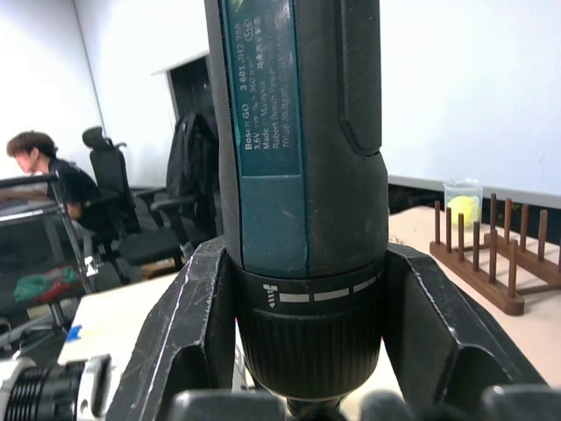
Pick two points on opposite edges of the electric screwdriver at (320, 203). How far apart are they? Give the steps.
Physical span ≈ 3.6 cm
Edge pixels: (222, 208), (386, 200)
Span in the image = √((386 − 222)² + (208 − 200)²) = 164 px
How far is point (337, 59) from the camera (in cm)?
6.3
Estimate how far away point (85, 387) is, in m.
0.25
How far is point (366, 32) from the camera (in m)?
0.07
